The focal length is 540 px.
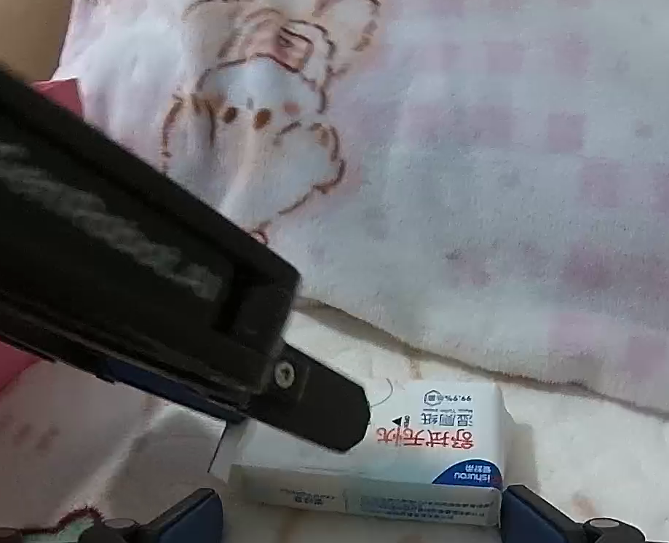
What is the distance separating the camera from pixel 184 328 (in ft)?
0.225

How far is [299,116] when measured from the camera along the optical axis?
8.20 inches

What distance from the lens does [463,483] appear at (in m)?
0.127

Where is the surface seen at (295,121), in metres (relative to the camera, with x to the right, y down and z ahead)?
(-0.016, -0.060, 0.208)

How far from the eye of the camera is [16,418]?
0.594ft

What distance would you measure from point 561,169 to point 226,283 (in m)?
0.135

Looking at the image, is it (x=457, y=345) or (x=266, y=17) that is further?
(x=266, y=17)

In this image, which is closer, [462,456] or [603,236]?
[462,456]

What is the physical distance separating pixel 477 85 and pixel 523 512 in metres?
0.144

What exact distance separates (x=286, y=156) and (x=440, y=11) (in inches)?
3.33

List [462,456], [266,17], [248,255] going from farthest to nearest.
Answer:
[266,17] → [462,456] → [248,255]

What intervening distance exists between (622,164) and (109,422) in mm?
195

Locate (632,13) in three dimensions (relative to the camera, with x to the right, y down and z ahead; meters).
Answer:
(0.104, -0.100, 0.160)

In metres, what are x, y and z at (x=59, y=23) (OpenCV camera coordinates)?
(-0.228, -0.219, 0.381)

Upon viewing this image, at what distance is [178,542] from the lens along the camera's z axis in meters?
0.099

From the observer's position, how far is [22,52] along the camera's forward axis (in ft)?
1.340

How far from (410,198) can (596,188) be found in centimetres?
6.5

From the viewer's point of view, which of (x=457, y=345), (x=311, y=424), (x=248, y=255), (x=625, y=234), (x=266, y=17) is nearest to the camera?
(x=248, y=255)

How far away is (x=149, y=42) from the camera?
0.253 meters

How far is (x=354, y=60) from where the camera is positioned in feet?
0.682

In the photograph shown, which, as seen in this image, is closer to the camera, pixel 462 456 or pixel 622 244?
pixel 462 456

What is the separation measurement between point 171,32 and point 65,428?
0.619 feet

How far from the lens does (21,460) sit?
0.162 meters
